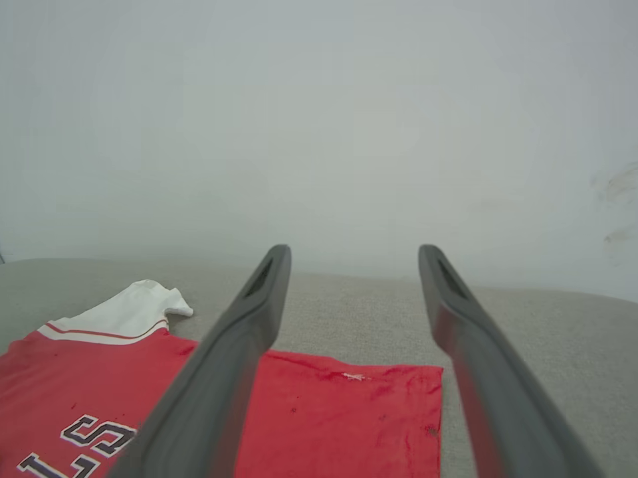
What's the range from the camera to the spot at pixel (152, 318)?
Approximately 16.2in
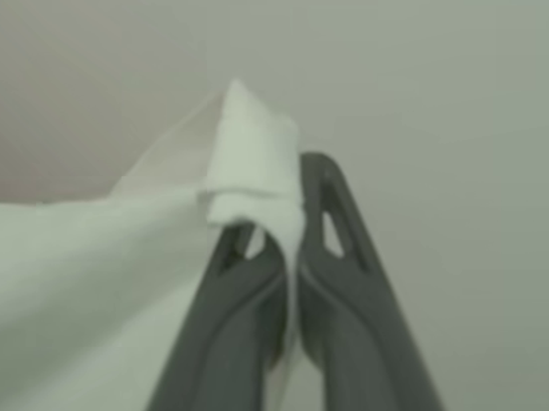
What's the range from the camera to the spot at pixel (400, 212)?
Approximately 13.3in
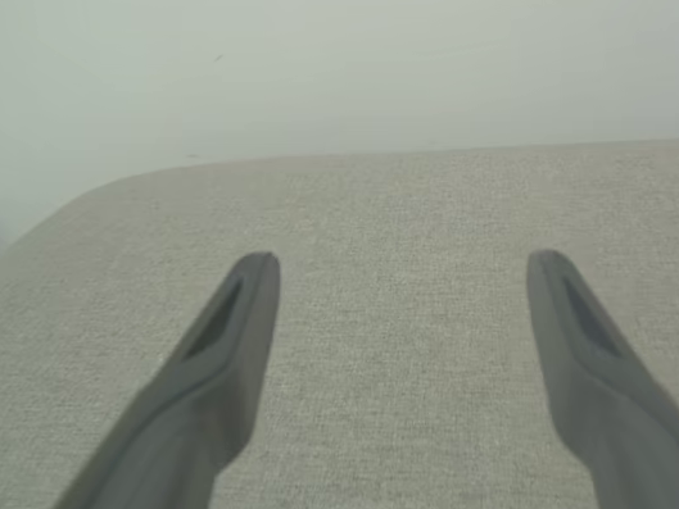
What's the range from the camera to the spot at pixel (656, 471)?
Approximately 2.5in
